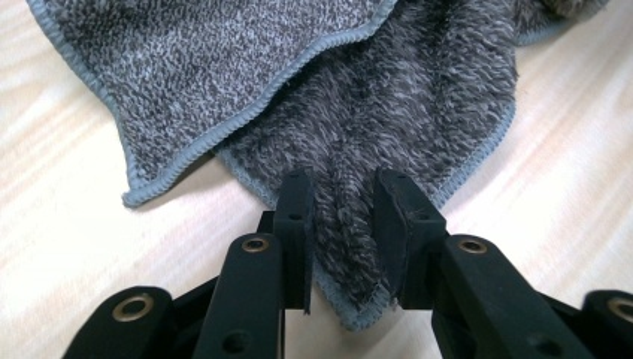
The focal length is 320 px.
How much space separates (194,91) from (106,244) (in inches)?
2.28

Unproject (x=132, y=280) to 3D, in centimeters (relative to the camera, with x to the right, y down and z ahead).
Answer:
(-5.8, 3.2, 10.2)

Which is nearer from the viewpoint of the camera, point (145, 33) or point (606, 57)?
point (145, 33)

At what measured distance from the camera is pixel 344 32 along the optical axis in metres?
0.10

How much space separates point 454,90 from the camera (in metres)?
0.10

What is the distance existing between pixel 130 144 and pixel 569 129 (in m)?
0.16

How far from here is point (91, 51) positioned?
105mm

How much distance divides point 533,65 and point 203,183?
0.458 ft

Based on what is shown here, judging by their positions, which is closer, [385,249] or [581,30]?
[385,249]

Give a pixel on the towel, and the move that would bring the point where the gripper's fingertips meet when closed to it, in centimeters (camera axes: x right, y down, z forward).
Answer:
[226, 68], offset (-4.0, -4.4, -0.5)

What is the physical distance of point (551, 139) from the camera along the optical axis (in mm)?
121

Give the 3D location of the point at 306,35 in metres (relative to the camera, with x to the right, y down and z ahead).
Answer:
(-0.003, -0.049, 0.111)

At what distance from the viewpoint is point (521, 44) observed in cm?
13.0

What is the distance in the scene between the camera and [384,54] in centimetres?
11.4

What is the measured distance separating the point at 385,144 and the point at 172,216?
0.07 meters

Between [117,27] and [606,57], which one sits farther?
[606,57]

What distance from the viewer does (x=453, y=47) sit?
111mm

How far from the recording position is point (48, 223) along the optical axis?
0.354 feet
